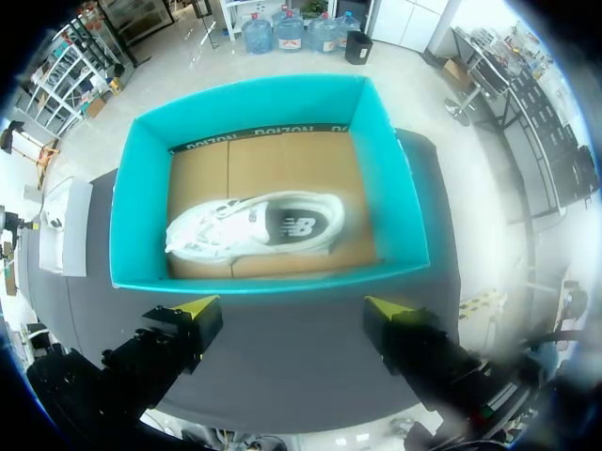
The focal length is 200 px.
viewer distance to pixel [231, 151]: 36.2 cm
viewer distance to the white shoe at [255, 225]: 23.1 cm
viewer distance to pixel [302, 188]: 34.9 cm
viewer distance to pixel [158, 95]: 112.1 cm
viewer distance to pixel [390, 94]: 127.4 cm
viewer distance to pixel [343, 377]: 29.9 cm
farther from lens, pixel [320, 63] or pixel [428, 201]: Pixel [320, 63]
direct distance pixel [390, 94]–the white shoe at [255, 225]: 177.6 cm
